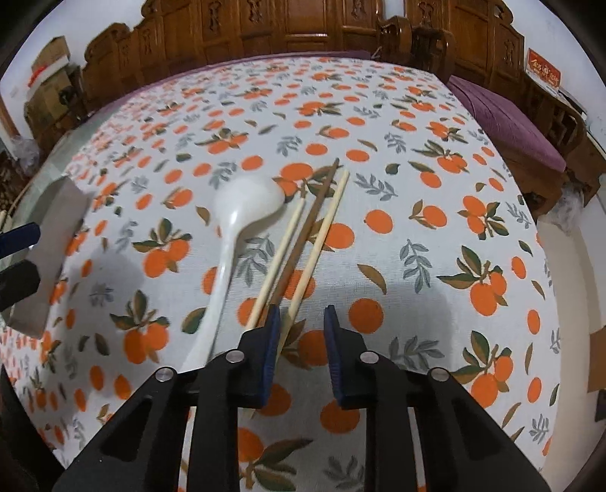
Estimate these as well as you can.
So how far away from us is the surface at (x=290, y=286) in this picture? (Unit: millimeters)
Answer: 144
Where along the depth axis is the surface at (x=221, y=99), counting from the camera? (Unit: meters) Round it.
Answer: 0.30
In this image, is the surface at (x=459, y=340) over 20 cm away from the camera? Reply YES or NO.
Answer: NO.
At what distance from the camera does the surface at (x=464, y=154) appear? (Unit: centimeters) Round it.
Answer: 20
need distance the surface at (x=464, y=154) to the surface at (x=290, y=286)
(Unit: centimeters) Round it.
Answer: 24
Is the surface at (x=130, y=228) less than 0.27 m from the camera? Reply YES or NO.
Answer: YES.
